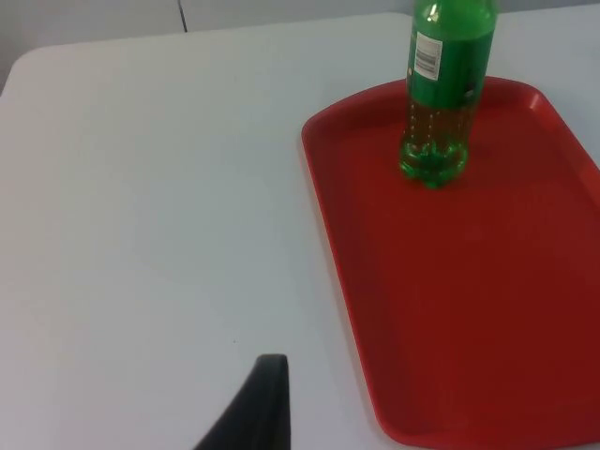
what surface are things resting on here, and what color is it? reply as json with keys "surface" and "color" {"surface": "table", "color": "white"}
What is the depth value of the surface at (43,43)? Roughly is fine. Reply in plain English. From the lens, the surface at (43,43) is about 719 millimeters away.
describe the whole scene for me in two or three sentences a red tray with rounded corners sits on the right side of a white tabletop, and a green bottle stands near its far end with its top cut off by the frame. the left side of the table is empty. a black gripper finger shows at the bottom edge.
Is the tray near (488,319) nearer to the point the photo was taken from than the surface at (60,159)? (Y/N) Y
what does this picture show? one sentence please a green plastic bottle standing on a red tray on a white table, with a dark gripper tip poking in at the bottom.
